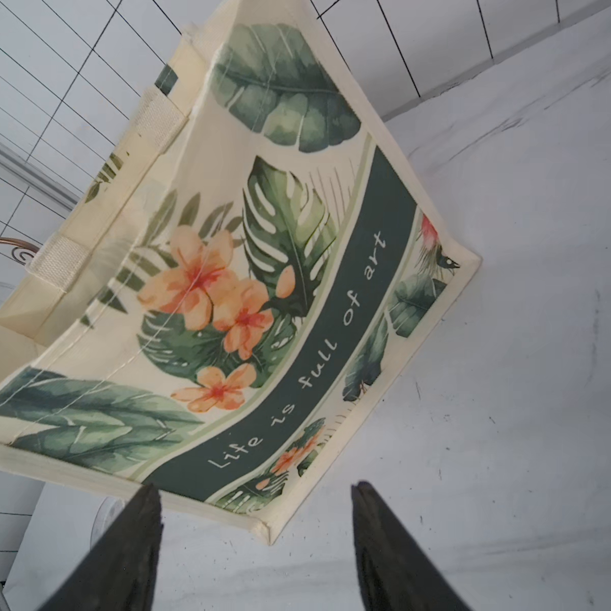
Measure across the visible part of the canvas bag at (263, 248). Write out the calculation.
True size ≈ 27.3 cm
Edge pixels: (97, 492), (366, 99)
Size in the image = √((366 - 97)² + (492 - 99)²) = 476 px
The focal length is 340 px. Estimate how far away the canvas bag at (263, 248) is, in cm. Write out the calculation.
Distance = focal length × true size / size in the image = 340 × 27.3 / 476 = 19.5 cm
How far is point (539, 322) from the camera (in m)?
0.242
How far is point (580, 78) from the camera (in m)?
0.297
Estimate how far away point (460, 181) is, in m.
0.336
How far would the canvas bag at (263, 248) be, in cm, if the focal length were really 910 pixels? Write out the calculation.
Distance = focal length × true size / size in the image = 910 × 27.3 / 476 = 52.2 cm
